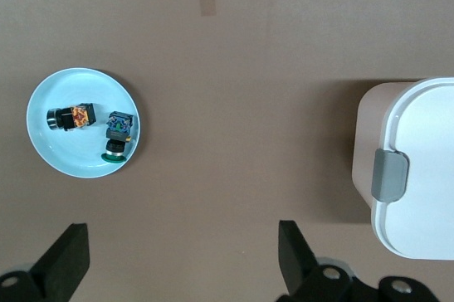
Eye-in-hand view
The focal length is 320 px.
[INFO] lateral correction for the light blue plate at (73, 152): left
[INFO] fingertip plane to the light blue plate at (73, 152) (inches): 15
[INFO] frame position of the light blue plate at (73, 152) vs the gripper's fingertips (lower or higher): higher
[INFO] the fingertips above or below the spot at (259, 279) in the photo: above
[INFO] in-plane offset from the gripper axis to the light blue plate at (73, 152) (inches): left by 8, then down by 2
